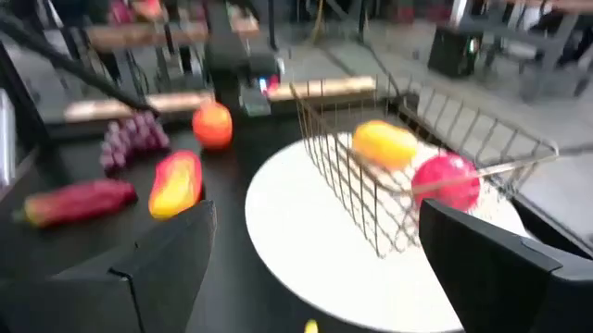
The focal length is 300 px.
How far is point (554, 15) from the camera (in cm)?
249.8
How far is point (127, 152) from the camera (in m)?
0.51
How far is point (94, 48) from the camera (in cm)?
138.2
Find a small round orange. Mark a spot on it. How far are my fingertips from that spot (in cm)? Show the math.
Where the fingertips would meet: pixel (324, 215), depth ≈ 10.9 cm
Small round orange: pixel (210, 120), depth ≈ 50.7 cm
Forward = object depth − fingertip depth = 50.7 − 10.9 = 39.8 cm
Right of the fingertips ≈ -15.2 cm
Down from the fingertips ≈ -9.1 cm
Straight-line distance = √(forward² + right² + down²) = √(39.8² + (-15.2)² + (-9.1)²) = 43.6 cm
